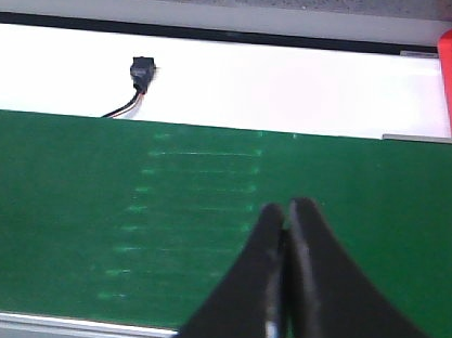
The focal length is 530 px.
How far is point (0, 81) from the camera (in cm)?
52.7
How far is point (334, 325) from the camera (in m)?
0.070
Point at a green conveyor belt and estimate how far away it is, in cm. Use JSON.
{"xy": [82, 218], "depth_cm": 34.1}
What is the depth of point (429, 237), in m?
0.331
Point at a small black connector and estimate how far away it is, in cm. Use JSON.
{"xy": [142, 69], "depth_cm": 51.3}
